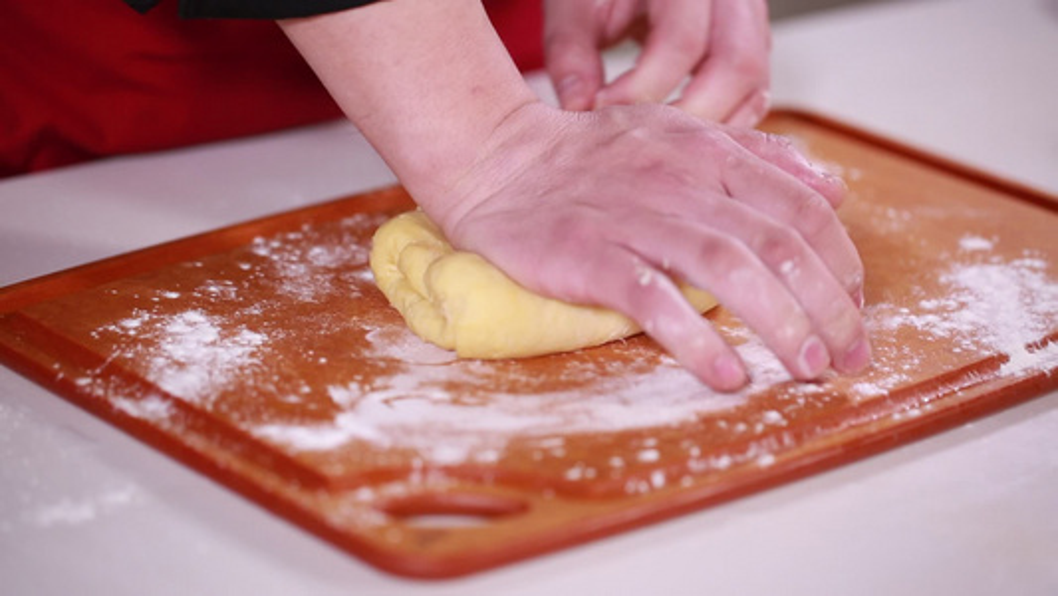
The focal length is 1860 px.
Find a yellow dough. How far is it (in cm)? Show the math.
Location: (483, 298)
Opposite edges: (372, 263), (709, 306)
Apparent span = √((709 − 372)² + (306 − 263)²) = 340 px
Physical span ≈ 14.8 cm
Distance = focal length × physical span / apparent span = 1860 × 14.8 / 340 = 81.0 cm
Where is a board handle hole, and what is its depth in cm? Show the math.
Location: (451, 509)
Opposite edges: (380, 509), (527, 507)
Apparent span = √((527 − 380)² + (509 − 507)²) = 147 px
Physical span ≈ 5.7 cm
Distance = focal length × physical span / apparent span = 1860 × 5.7 / 147 = 72.1 cm
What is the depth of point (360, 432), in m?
0.746
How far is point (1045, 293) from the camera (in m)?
0.911
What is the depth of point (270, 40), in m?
1.057
